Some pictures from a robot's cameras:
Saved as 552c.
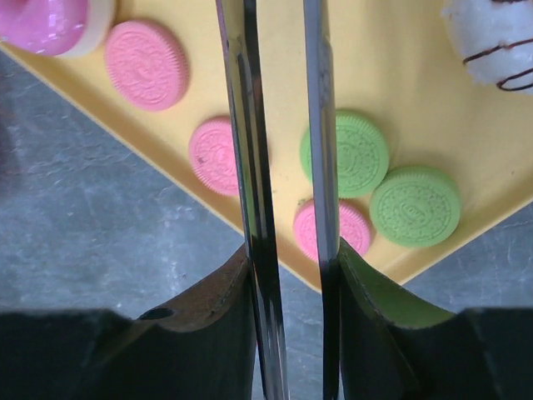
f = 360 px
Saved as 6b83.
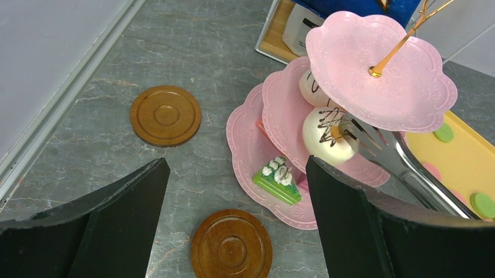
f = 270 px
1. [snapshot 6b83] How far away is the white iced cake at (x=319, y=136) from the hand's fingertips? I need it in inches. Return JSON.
{"estimate_in": 6}
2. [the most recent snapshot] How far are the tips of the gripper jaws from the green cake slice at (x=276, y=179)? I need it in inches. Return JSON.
{"estimate_in": 9}
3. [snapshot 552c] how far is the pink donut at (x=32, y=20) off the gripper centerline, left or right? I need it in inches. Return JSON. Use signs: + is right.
{"right_in": -5}
